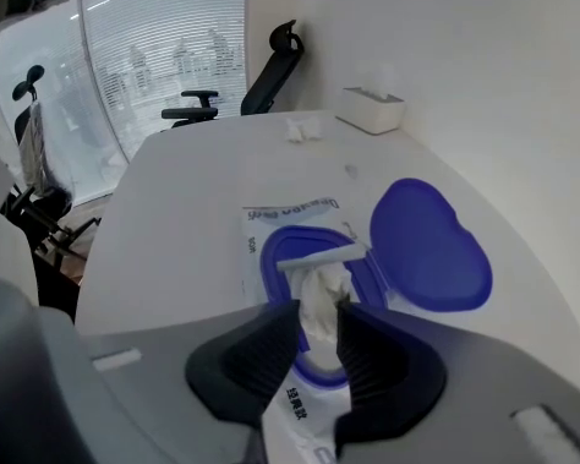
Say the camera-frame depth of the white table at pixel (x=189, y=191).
Approximately 26.1 centimeters.
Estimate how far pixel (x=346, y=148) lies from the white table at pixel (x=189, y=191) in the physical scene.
Approximately 29.2 centimeters.
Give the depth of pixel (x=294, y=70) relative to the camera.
Approximately 83.1 centimeters.
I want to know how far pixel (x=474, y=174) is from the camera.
Approximately 25.8 centimeters.
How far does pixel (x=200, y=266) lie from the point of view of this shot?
Approximately 19.4 centimeters.
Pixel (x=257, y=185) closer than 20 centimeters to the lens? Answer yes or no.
No.
